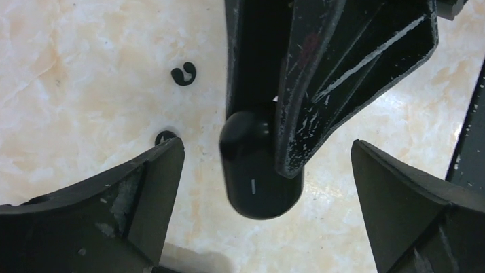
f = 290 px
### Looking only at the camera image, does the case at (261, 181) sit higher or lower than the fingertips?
lower

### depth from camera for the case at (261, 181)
12.7 cm

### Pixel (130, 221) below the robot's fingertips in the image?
yes

